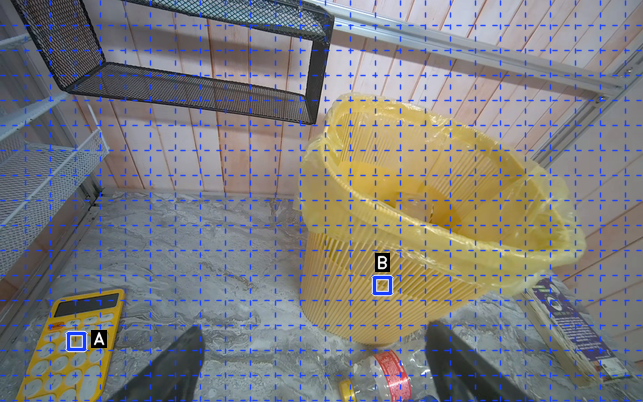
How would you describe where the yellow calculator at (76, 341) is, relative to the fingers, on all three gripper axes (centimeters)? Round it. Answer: left by 33 centimeters, then down by 21 centimeters, then forward by 14 centimeters
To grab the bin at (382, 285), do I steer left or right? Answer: right
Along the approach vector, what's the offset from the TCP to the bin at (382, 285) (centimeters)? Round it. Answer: 12 centimeters
